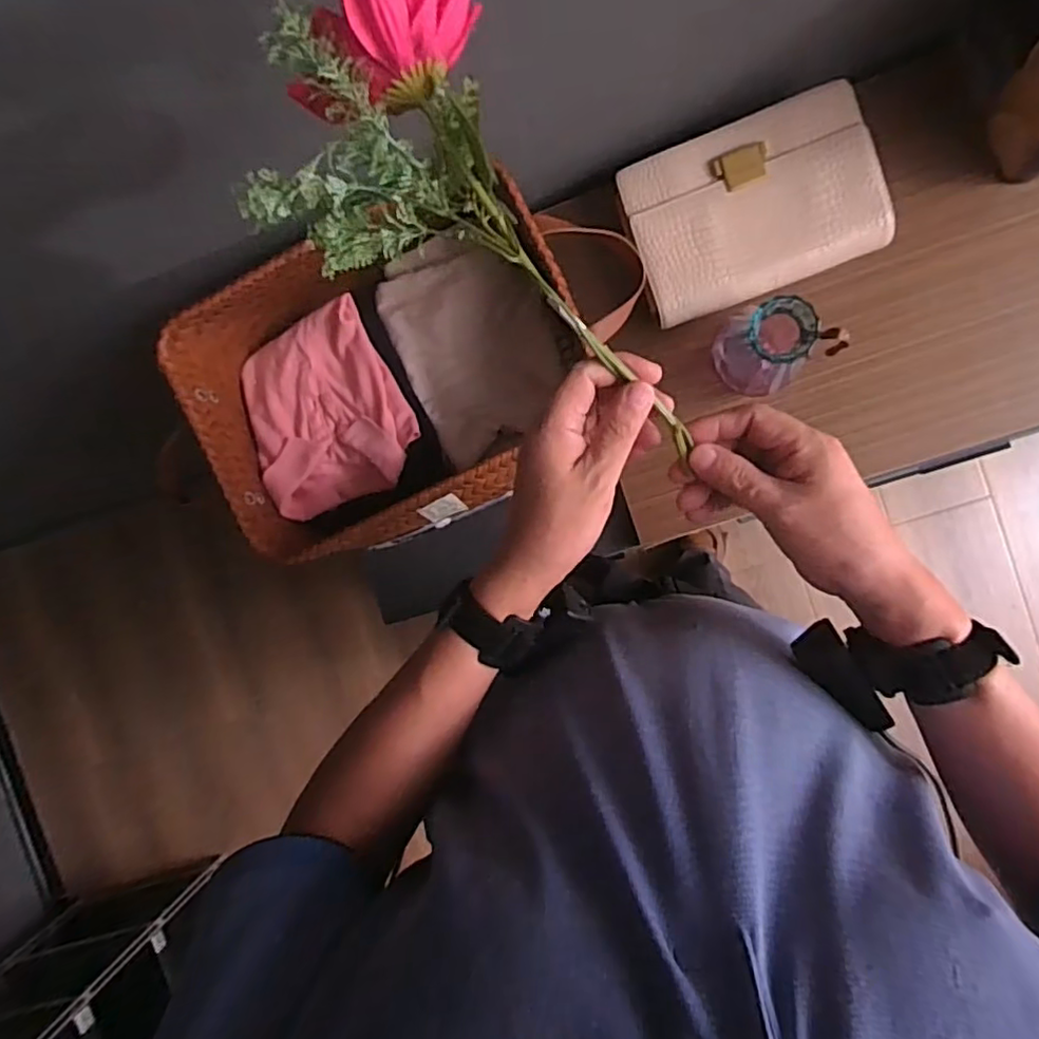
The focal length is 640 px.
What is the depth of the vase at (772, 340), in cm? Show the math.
Endpoints: (805, 300), (729, 388)
True span ≈ 11.6 cm
Apparent span = √((805 − 729)² + (388 − 300)²) = 116 px
Depth = focal length × true span ÷ apparent span = 640 × 11.6 ÷ 116 = 64.0 cm
